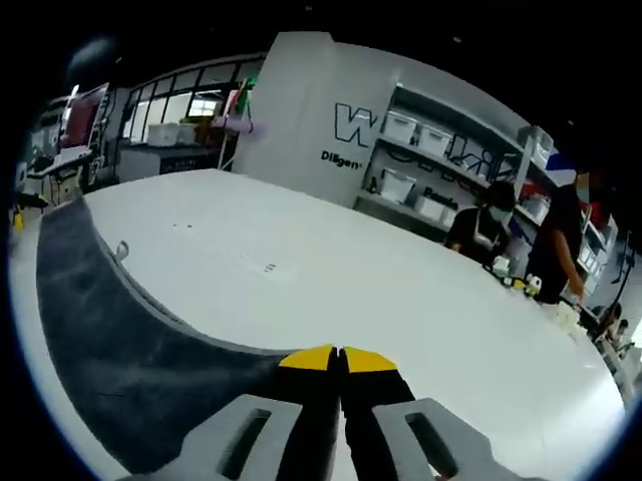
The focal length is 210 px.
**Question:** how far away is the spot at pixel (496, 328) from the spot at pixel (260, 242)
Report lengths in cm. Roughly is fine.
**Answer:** About 53 cm.

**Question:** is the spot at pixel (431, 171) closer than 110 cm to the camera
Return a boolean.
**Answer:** False

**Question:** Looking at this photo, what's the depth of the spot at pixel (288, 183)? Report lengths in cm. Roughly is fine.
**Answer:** About 253 cm from the camera.

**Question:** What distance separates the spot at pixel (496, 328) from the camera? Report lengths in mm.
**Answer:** It's roughly 338 mm from the lens.

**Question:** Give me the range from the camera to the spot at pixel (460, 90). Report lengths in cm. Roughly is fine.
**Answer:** I'd estimate 168 cm.

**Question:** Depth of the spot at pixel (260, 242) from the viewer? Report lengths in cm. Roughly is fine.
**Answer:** The spot at pixel (260, 242) sits about 39 cm away.

